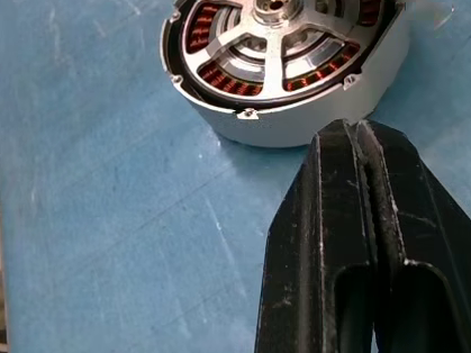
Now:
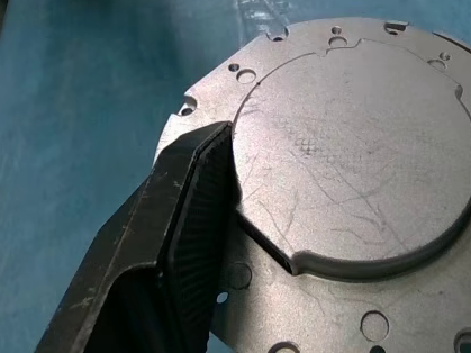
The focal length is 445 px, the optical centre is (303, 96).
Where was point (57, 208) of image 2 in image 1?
[79, 116]
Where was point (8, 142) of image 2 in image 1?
[22, 90]
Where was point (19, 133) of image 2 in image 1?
[29, 82]
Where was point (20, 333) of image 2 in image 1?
[78, 196]
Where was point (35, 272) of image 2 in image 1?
[76, 159]
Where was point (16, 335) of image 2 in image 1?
[75, 199]
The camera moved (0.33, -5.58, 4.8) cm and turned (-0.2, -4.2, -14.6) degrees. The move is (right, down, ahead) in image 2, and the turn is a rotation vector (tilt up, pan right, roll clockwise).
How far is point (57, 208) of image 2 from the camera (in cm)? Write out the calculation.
Match in image 1: (79, 116)
Lens distortion: small
Corrected for the turn = (79, 116) rotated by (0.2, 4.2, 14.6) degrees = (120, 63)
Disparity in y = 63 - 208 = -145 px
Pixels from centre = 63 - 96 = -33 px
Depth = (focal length × move down - pixels from centre × move ahead) / disparity = (445 × (-5.58) - (-33) × 4.8) / (-145) = (-2483.1 - (-158.4)) / (-145) = -2324.7 / (-145) = 16.0 cm
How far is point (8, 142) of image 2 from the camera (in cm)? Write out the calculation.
Match in image 1: (22, 90)
Lens distortion: too large to triangulate
Depth by eye ≈ 18.1 cm
